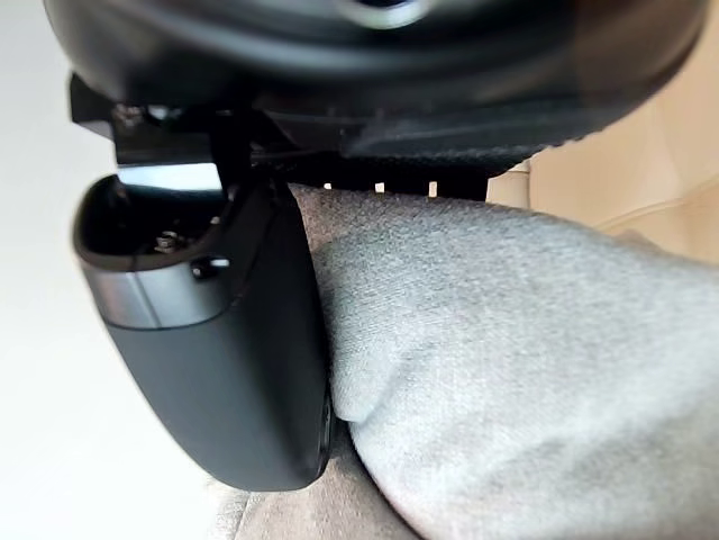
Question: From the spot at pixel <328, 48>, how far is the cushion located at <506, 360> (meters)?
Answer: 0.071

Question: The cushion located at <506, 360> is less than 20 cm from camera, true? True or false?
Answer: true

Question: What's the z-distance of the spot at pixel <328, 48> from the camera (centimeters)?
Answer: 4.0

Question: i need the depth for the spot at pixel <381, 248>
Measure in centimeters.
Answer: 7.5

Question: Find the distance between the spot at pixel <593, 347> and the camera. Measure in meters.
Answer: 0.079

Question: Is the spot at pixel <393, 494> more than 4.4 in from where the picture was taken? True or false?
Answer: false

